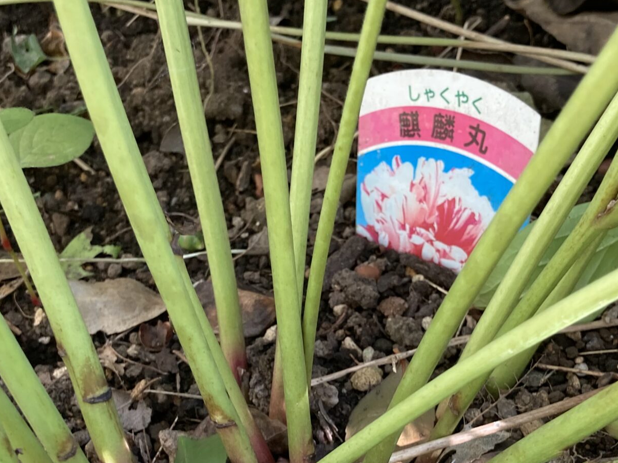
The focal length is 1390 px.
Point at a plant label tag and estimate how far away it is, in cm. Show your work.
Pixel: (437, 159)
Edges: (396, 250), (474, 78)
Span in pixels = √((474 − 396)² + (250 − 78)²) = 189 px
Actual span ≈ 6.5 cm
Distance from the camera = focal length × actual span ÷ span in pixels = 1390 × 6.5 ÷ 189 = 47.8 cm
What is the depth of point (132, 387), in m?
0.49
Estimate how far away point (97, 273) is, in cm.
53.5
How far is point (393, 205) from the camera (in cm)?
50.5
